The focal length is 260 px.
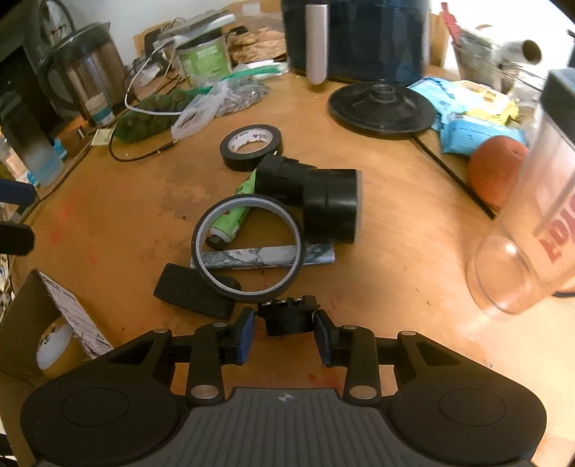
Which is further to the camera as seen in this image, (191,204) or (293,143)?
(293,143)

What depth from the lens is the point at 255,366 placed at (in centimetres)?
17.7

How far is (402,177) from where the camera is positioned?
0.833ft

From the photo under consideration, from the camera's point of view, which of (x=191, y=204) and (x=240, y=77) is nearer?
(x=191, y=204)

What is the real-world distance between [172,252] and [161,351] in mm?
183

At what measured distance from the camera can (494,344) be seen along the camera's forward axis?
152 mm

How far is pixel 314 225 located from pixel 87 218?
0.32 meters

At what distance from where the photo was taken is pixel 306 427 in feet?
0.15

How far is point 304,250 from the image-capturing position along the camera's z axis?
0.656 ft

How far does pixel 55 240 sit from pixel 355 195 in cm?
40.3

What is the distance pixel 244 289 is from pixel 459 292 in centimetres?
17.4

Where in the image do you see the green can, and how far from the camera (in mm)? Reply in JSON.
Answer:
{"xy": [205, 59], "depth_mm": 397}

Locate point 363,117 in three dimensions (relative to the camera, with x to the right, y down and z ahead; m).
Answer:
(0.098, -0.166, 0.296)

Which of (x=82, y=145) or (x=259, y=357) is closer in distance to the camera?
(x=259, y=357)

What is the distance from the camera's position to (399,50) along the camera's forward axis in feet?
0.98

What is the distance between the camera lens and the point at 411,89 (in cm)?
32.1

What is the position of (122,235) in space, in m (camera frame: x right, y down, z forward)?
(-0.183, -0.017, 0.266)

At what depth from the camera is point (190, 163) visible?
314 millimetres
